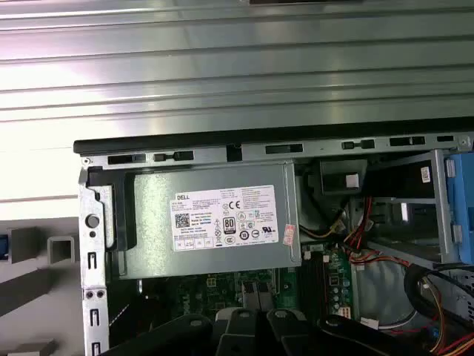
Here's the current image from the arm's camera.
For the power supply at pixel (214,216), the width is 78 mm.
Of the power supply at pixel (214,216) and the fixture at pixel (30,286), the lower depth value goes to the power supply.
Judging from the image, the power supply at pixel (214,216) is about 118 mm long.
